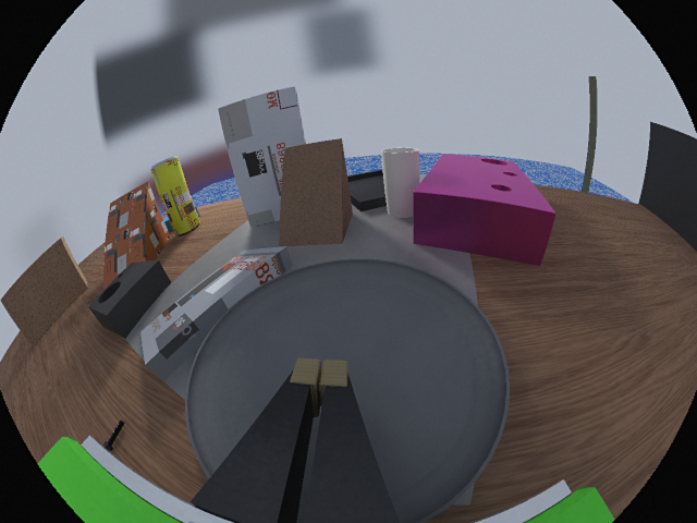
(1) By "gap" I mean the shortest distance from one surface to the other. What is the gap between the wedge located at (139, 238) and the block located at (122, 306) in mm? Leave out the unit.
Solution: 11
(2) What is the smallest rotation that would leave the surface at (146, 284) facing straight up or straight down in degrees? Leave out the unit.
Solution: 90
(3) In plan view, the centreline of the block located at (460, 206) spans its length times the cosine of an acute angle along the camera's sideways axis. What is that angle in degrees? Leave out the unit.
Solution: 62
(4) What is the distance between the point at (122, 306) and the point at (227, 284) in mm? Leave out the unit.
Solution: 122
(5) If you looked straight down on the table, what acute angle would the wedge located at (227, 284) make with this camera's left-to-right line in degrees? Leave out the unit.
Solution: 58
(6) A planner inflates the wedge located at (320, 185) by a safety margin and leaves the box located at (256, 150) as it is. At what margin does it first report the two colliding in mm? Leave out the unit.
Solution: 5
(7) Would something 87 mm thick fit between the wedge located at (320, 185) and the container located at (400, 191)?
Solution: no
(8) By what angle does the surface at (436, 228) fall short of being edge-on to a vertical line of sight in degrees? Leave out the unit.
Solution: 0
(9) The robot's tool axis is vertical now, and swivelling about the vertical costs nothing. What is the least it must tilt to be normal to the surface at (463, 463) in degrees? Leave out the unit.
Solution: 28
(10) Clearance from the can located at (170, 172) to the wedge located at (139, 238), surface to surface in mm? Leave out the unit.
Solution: 18
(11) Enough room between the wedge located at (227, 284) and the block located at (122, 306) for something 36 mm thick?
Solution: no
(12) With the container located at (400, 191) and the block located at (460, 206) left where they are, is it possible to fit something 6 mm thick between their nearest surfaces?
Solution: yes
